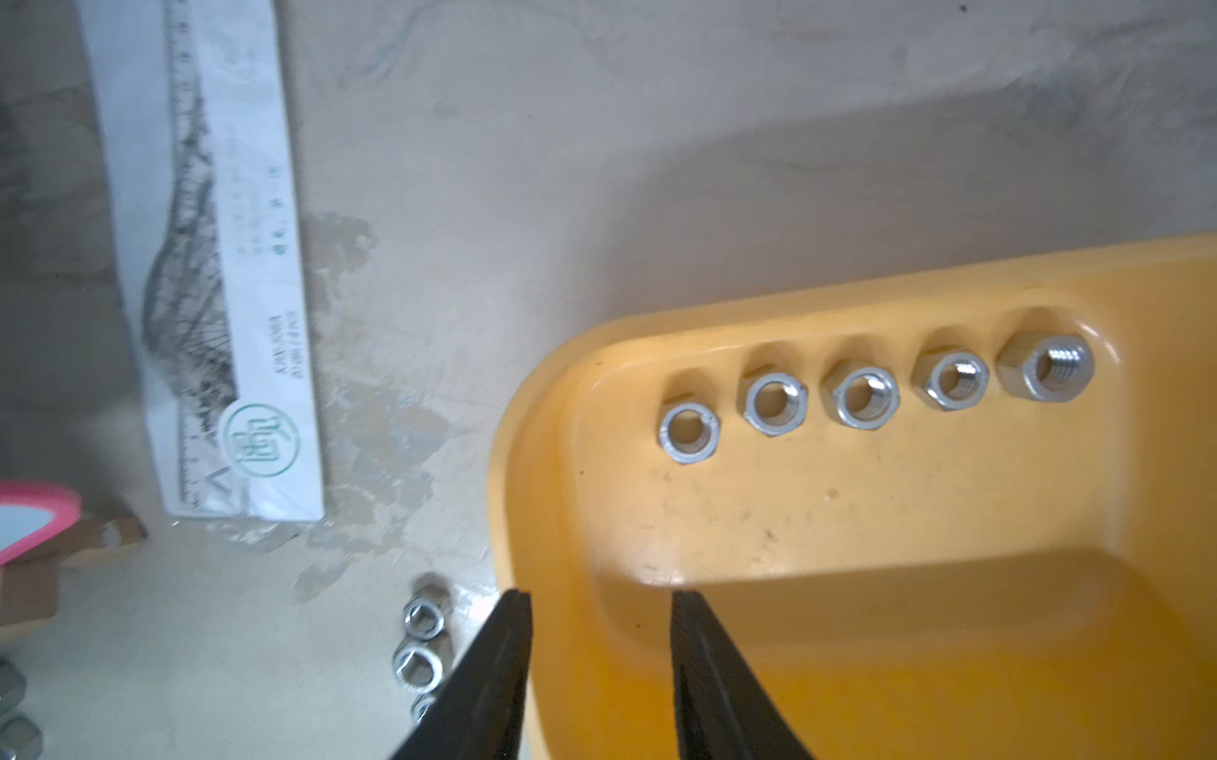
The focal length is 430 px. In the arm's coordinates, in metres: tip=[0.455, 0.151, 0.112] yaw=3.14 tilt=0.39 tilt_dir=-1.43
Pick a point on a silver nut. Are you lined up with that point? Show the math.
Silver nut: at (1046, 365)
Spot straight below the gripper: (616, 484)
Gap right in the image ≈ 0.167 m
Gap up in the image ≈ 0.050 m
Image right, in the arm's axes = (cos(yaw), sin(yaw)) = (cos(3.14), sin(3.14)) = (-1.000, 0.002)
Image up, in the arm's axes = (-sin(yaw), cos(yaw)) = (-0.002, -1.000)
Move = gap right × image right + gap up × image up = 0.167 × (-1.000, 0.002) + 0.050 × (-0.002, -1.000) = (-0.167, -0.050) m
Goal = tip + move = (0.455, 0.151) + (-0.167, -0.050) = (0.288, 0.101) m
Length of the move = √((-0.167)² + (-0.050)²) = 0.174 m
Lined up (within 0.02 m)? 0.174 ≥ 0.02, so no
